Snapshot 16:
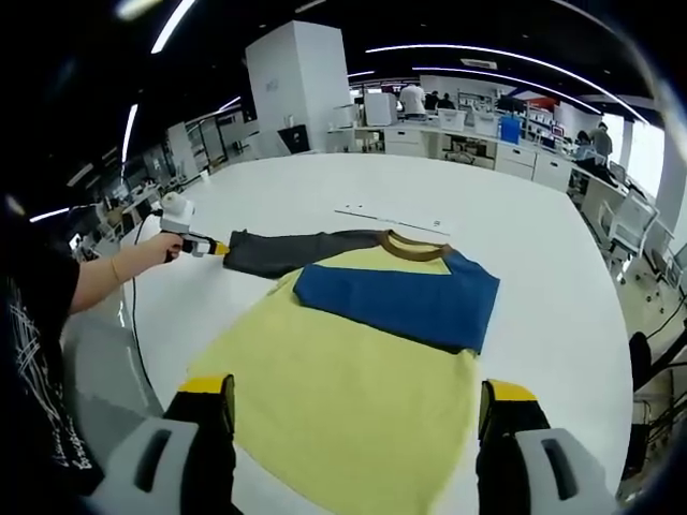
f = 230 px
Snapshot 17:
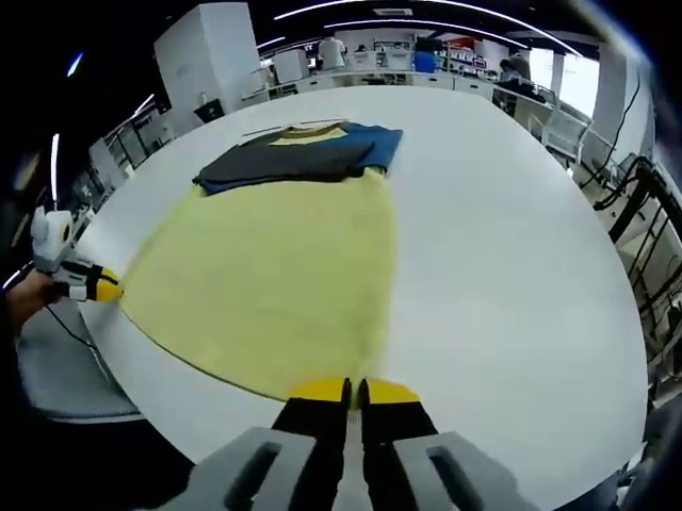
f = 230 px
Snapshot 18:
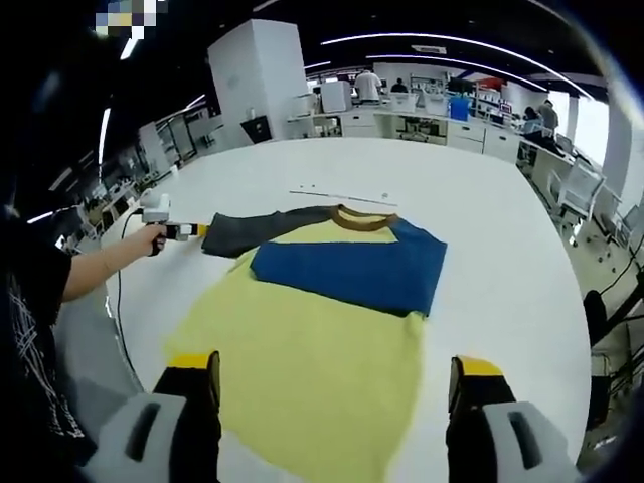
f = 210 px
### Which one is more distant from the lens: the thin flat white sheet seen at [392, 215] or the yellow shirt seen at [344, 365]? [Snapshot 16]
the thin flat white sheet

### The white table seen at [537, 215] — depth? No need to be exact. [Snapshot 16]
19 inches

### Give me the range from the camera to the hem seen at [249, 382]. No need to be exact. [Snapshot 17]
5 inches

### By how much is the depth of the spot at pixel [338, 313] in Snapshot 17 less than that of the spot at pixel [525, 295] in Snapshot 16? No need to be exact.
6 inches

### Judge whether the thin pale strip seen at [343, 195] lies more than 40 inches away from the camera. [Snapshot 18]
nope

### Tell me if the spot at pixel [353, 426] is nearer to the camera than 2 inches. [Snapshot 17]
nope

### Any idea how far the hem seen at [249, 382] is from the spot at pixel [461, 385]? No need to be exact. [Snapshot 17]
5 inches

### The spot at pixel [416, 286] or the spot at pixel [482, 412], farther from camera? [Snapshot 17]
the spot at pixel [416, 286]

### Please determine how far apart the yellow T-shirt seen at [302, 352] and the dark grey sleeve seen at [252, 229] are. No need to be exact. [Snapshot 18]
12 inches

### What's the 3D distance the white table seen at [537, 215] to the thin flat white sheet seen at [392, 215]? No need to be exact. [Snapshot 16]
17 inches

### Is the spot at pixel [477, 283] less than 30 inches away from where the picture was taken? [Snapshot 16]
yep

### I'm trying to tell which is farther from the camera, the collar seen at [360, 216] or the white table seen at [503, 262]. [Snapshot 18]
the collar

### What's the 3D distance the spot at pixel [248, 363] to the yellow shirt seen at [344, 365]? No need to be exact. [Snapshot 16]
5 inches

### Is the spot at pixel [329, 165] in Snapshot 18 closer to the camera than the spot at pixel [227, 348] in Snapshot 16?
nope

